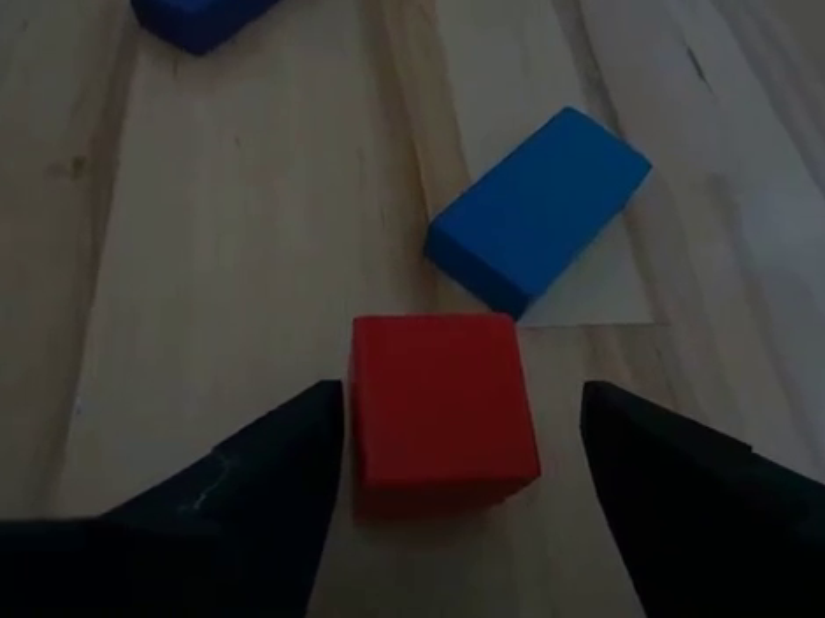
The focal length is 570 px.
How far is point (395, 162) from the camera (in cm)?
15.7
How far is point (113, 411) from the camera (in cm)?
11.5
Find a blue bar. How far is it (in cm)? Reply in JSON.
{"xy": [538, 211], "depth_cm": 14.0}
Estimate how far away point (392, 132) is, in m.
0.162
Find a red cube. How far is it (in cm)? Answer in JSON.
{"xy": [439, 411], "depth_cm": 9.3}
